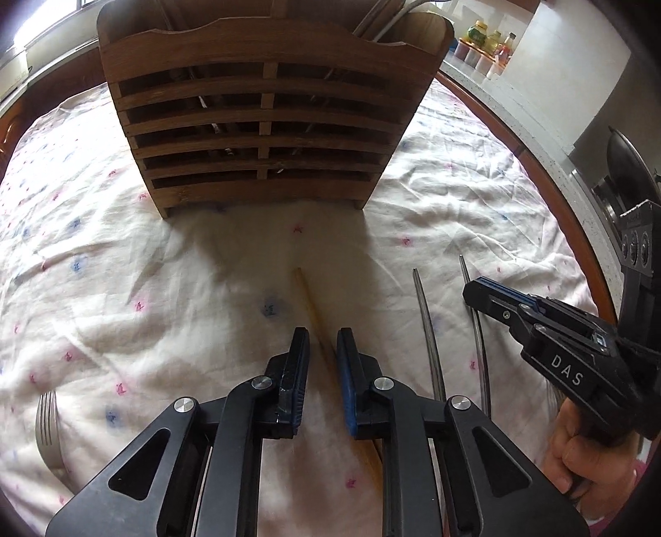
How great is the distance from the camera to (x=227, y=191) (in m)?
0.14

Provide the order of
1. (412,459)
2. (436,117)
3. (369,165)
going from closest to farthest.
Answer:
(412,459), (369,165), (436,117)

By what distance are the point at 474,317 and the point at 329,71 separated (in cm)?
17.3

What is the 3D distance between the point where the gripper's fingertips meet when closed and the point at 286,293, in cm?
2.8

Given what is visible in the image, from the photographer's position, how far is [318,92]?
91mm

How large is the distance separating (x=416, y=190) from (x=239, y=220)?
0.14m

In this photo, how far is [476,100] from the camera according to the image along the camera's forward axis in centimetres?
38.3

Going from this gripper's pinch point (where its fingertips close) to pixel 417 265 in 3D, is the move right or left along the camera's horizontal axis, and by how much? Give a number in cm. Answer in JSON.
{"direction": "right", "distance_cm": 6.7}

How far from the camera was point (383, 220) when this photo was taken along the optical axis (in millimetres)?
173

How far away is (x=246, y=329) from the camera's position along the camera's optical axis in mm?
121

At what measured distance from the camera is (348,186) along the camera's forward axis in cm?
15.5

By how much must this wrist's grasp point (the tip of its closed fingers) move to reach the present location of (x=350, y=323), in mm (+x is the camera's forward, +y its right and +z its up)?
(5, 18, 7)

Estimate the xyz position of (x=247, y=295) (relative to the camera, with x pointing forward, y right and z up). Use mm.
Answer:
(129, -36, -13)

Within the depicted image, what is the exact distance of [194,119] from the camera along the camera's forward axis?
8.9cm

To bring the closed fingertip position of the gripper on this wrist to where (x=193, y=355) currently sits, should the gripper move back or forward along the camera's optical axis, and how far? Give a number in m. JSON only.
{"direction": "back", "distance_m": 0.021}

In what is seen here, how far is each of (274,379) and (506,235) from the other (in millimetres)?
248

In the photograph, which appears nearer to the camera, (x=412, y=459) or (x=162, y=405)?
(x=412, y=459)

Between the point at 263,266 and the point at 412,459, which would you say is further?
the point at 263,266

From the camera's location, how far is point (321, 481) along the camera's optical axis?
9.4 cm

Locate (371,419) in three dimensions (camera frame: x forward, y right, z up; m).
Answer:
(0.066, 0.016, -0.044)

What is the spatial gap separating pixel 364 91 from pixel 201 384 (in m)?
0.16

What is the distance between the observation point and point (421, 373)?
0.13 meters

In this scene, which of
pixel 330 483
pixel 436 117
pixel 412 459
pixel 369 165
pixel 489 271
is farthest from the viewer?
pixel 436 117

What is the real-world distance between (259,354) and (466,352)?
0.421 ft

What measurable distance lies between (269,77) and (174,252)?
0.10 m

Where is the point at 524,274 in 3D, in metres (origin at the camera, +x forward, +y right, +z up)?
(0.184, 0.196, -0.003)

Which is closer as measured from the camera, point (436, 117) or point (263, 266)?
point (263, 266)
